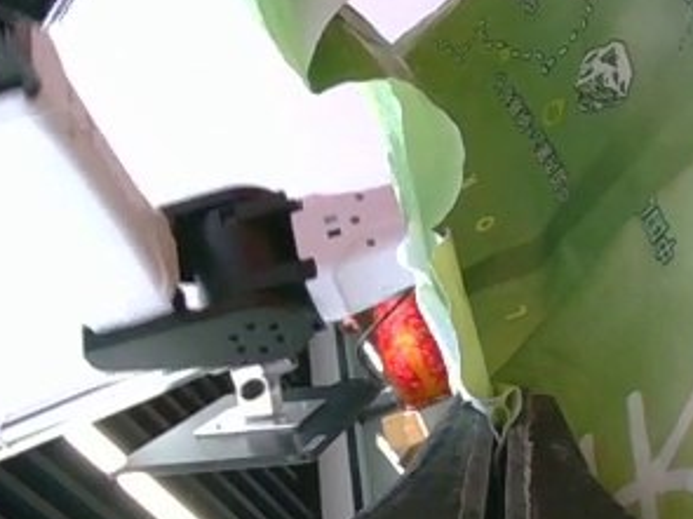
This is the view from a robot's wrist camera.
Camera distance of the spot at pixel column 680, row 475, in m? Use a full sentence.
The depth of the spot at pixel column 680, row 475 is 0.136m.
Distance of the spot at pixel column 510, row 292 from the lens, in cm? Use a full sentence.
The estimated depth of the spot at pixel column 510, row 292 from the camera is 17.6cm.
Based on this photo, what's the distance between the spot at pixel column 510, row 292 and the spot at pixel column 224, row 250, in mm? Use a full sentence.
From the spot at pixel column 510, row 292 to the spot at pixel column 224, row 250 it is 440mm.
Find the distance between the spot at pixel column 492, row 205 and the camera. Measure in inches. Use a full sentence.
The spot at pixel column 492, row 205 sits 7.5in from the camera.
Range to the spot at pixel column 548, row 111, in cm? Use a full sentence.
The distance from the camera to the spot at pixel column 548, row 111 is 19.3cm.
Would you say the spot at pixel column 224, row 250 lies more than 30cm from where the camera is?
Yep
